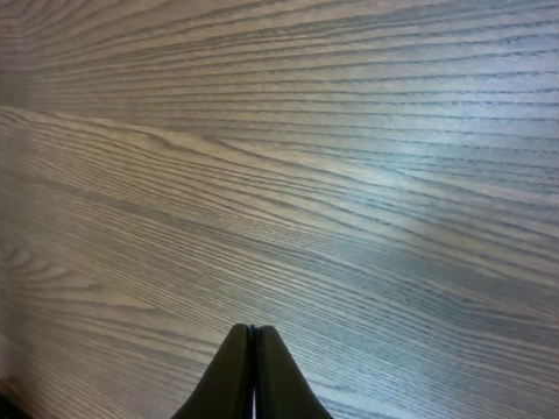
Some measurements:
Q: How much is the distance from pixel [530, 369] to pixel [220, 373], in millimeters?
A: A string stretched from pixel [530, 369] to pixel [220, 373] would measure 247 millimeters.
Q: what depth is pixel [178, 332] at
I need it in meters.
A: Seen from the camera, pixel [178, 332] lies at a depth of 0.340 meters.
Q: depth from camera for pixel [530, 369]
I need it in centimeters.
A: From where the picture was taken, pixel [530, 369] is about 23.9 centimeters away.
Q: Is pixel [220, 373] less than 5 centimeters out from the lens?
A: no
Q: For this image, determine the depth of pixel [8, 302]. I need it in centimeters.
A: Pixel [8, 302] appears at a camera distance of 44.0 centimeters.
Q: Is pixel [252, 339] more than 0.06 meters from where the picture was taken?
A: yes
